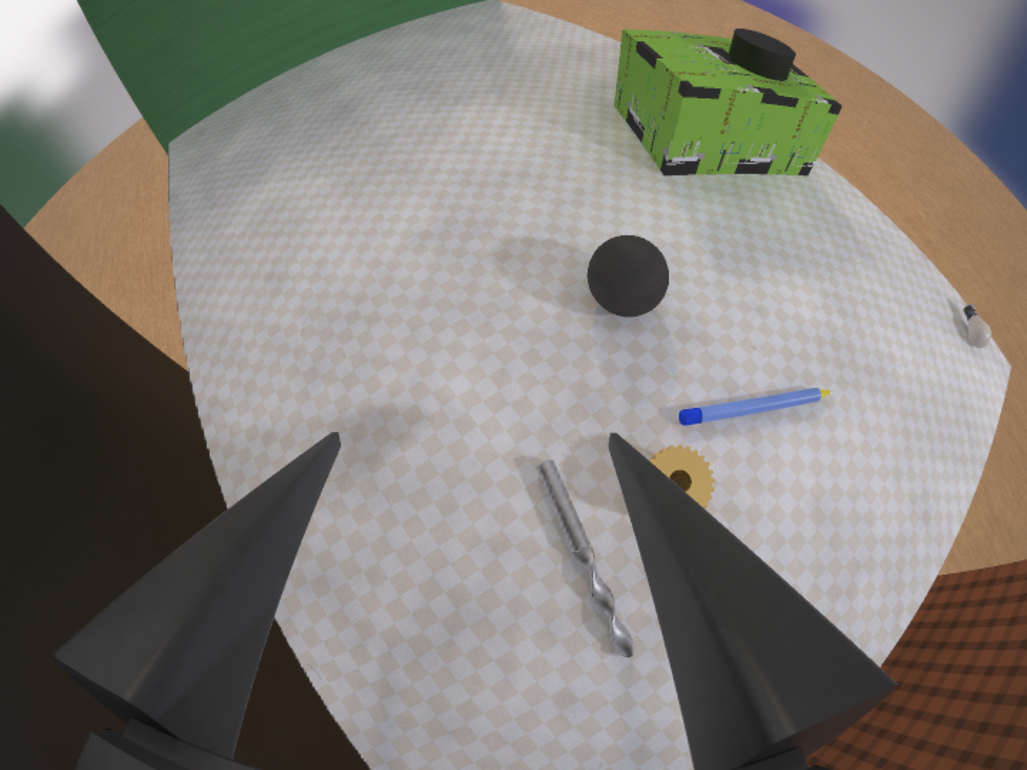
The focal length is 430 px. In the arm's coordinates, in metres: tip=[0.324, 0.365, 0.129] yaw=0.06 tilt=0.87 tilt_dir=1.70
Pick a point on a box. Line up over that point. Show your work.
Box: pixel (718, 109)
Going straight down, the gripper lands at: (487, 474)
Error right in the picture ~ 0.153 m
Error up in the picture ~ 0.213 m
Picture right, in the arm's axes = (cos(yaw), sin(yaw)) = (cos(0.06), sin(0.06)) = (0.998, 0.060)
Picture up, in the arm's axes = (-sin(yaw), cos(yaw)) = (-0.060, 0.998)
Move = error right * picture right + error up * picture up = 0.153 * (0.998, 0.060) + 0.213 * (-0.060, 0.998) = (0.140, 0.222) m
Goal = tip + move = (0.324, 0.365) + (0.140, 0.222) = (0.464, 0.587) m
Length of the move = sqrt(0.140**2 + 0.222**2) = 0.262 m
Lined up already (within 0.02 m)? 0.262 >= 0.02, so no
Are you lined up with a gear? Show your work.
Gear: pixel (686, 471)
Going straight down, the gripper lands at: (487, 474)
Error right in the picture ~ 0.086 m
Error up in the picture ~ -0.008 m
Picture right, in the arm's axes = (cos(yaw), sin(yaw)) = (cos(0.06), sin(0.06)) = (0.998, 0.060)
Picture up, in the arm's axes = (-sin(yaw), cos(yaw)) = (-0.060, 0.998)
Move = error right * picture right + error up * picture up = 0.086 * (0.998, 0.060) + (-0.008) * (-0.060, 0.998) = (0.086, -0.003) m
Goal = tip + move = (0.324, 0.365) + (0.086, -0.003) = (0.410, 0.362) m
Length of the move = sqrt(0.086**2 + (-0.003)**2) = 0.086 m
Lined up (within 0.02 m)? 0.086 >= 0.02, so no
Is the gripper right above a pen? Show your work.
Pen: pixel (750, 405)
Going straight down, the gripper lands at: (487, 474)
Error right in the picture ~ 0.132 m
Error up in the picture ~ 0.025 m
Picture right, in the arm's axes = (cos(yaw), sin(yaw)) = (cos(0.06), sin(0.06)) = (0.998, 0.060)
Picture up, in the arm's axes = (-sin(yaw), cos(yaw)) = (-0.060, 0.998)
Move = error right * picture right + error up * picture up = 0.132 * (0.998, 0.060) + 0.025 * (-0.060, 0.998) = (0.130, 0.033) m
Goal = tip + move = (0.324, 0.365) + (0.130, 0.033) = (0.454, 0.398) m
Length of the move = sqrt(0.130**2 + 0.033**2) = 0.134 m
Lined up (within 0.02 m)? 0.134 >= 0.02, so no
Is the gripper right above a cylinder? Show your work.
Cylinder: pixel (760, 54)
Going straight down, the gripper lands at: (487, 474)
Error right in the picture ~ 0.194 m
Error up in the picture ~ 0.252 m
Picture right, in the arm's axes = (cos(yaw), sin(yaw)) = (cos(0.06), sin(0.06)) = (0.998, 0.060)
Picture up, in the arm's axes = (-sin(yaw), cos(yaw)) = (-0.060, 0.998)
Move = error right * picture right + error up * picture up = 0.194 * (0.998, 0.060) + 0.252 * (-0.060, 0.998) = (0.178, 0.263) m
Goal = tip + move = (0.324, 0.365) + (0.178, 0.263) = (0.502, 0.628) m
Length of the move = sqrt(0.178**2 + 0.263**2) = 0.318 m
Lined up (within 0.02 m)? 0.318 >= 0.02, so no
